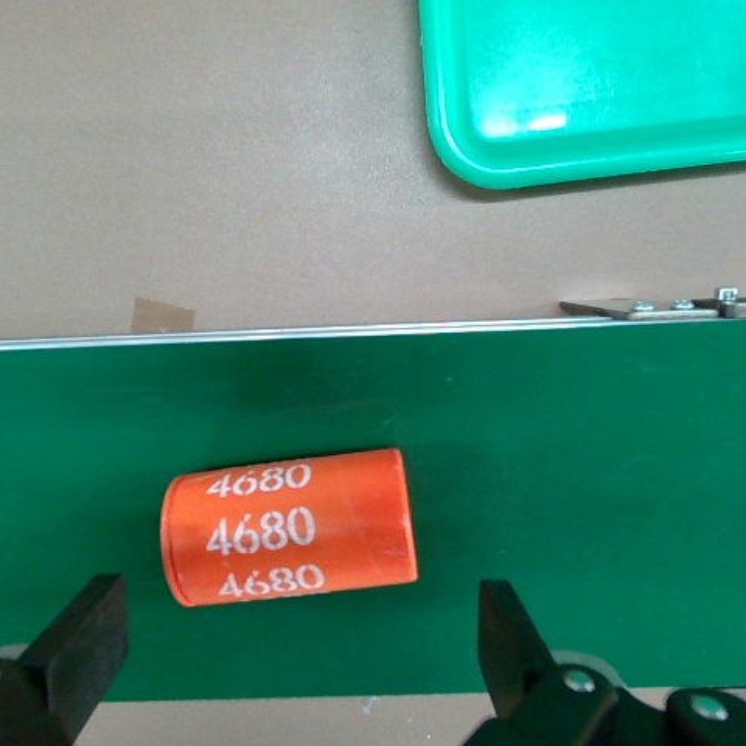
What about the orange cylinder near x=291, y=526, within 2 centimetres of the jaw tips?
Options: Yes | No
No
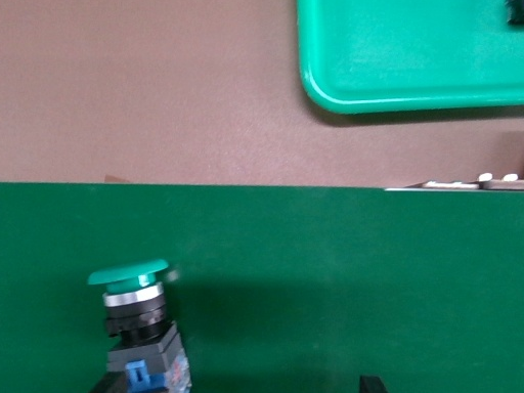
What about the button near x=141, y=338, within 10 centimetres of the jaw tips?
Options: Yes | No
Yes
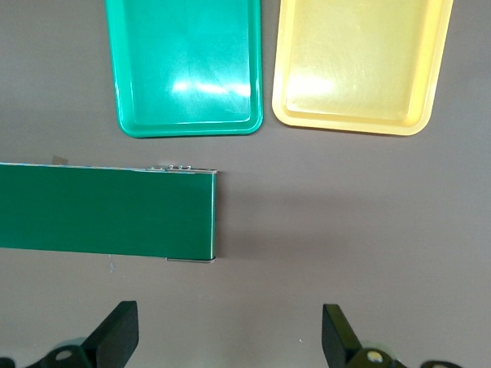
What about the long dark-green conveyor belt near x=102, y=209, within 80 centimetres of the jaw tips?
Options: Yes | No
Yes
